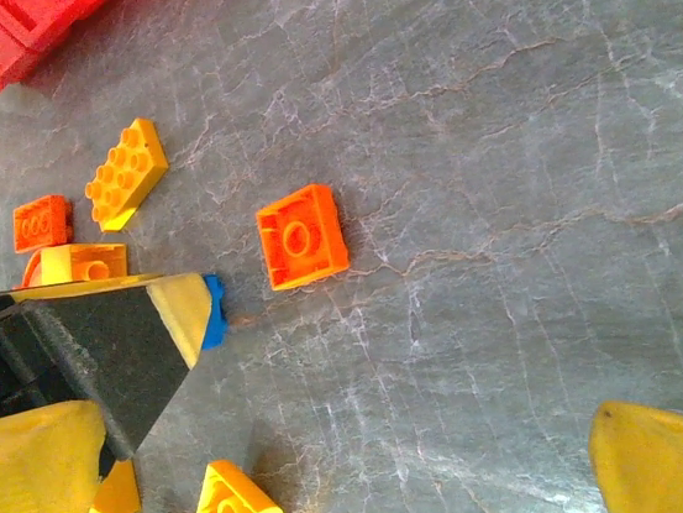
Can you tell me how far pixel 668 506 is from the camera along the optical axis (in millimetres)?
73

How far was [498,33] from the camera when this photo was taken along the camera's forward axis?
14.2 centimetres

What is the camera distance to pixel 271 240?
18.7 centimetres

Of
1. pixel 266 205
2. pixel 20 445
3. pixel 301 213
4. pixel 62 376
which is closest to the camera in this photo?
pixel 20 445

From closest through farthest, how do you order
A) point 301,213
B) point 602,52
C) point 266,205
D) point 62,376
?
point 602,52 < point 62,376 < point 301,213 < point 266,205

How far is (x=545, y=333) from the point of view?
0.137 m

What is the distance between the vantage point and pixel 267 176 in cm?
20.5

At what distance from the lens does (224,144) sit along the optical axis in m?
0.223

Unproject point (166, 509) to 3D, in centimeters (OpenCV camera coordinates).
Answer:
(-9.3, 13.4, 25.9)

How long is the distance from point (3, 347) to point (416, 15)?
0.164m

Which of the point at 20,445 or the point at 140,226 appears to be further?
the point at 140,226

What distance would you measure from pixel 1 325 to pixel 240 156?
11.3 cm

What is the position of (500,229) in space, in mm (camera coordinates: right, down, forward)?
(48, -8, 144)

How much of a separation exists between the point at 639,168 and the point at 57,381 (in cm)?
17.6

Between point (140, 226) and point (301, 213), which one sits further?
point (140, 226)

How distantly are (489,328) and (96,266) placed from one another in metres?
0.217

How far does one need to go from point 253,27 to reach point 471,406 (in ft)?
0.579

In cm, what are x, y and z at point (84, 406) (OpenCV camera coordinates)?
(-4.6, 2.7, 8.8)

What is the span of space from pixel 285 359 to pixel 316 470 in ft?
0.147

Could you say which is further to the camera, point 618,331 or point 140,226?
point 140,226

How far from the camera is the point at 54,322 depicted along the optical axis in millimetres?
143

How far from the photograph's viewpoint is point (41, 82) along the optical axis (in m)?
0.350

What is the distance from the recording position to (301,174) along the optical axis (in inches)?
7.60
